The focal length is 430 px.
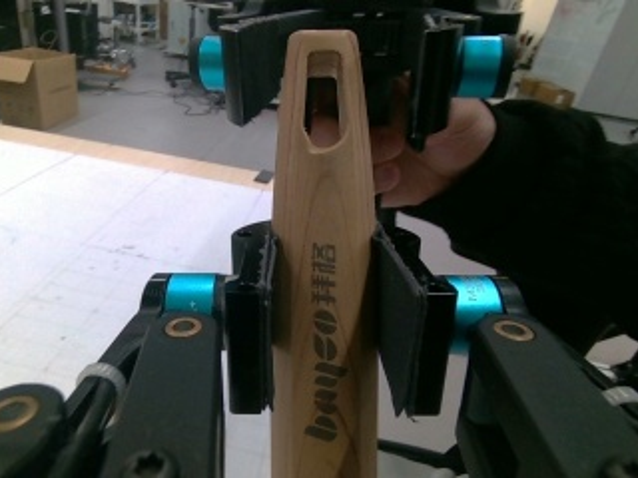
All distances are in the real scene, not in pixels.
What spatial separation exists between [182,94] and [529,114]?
3.55 meters

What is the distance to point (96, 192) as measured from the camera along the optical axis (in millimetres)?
459

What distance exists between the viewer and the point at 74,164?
51.3 centimetres

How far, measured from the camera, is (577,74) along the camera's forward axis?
401.1 cm

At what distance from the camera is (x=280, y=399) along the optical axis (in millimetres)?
80

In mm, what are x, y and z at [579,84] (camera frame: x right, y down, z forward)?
(2280, -1364, 4017)

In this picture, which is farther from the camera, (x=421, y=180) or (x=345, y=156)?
(x=421, y=180)

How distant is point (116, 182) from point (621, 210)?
47.3 cm

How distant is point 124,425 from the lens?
49 millimetres

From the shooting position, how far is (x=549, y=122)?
0.843 ft

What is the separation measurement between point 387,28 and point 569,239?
180mm

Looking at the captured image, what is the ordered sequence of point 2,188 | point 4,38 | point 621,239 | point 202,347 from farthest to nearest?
point 4,38 → point 2,188 → point 621,239 → point 202,347

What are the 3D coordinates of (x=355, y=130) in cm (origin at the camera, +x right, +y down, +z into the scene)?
(0.7, -2.1, 8.3)

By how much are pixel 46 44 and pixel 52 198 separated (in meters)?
3.41

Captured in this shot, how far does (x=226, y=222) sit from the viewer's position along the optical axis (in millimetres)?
453

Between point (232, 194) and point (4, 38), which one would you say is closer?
point (232, 194)

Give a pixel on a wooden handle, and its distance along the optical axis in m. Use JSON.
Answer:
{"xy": [325, 247], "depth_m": 0.080}

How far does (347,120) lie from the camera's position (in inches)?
3.30
